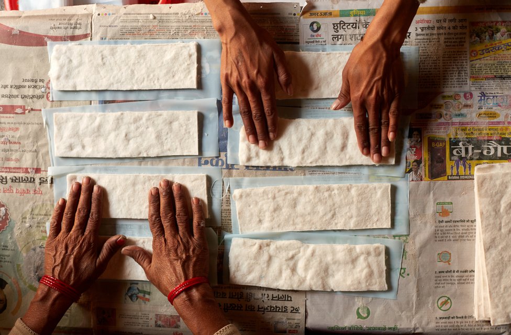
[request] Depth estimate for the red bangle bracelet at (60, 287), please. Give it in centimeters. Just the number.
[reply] 68.5
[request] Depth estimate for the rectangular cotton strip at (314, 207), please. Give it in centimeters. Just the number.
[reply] 69.7
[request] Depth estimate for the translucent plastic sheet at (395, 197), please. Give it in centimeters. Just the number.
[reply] 70.4
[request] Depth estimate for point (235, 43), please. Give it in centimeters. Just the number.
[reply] 65.8
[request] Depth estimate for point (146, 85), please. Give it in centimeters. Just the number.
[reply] 71.1
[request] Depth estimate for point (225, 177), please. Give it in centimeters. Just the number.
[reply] 71.6
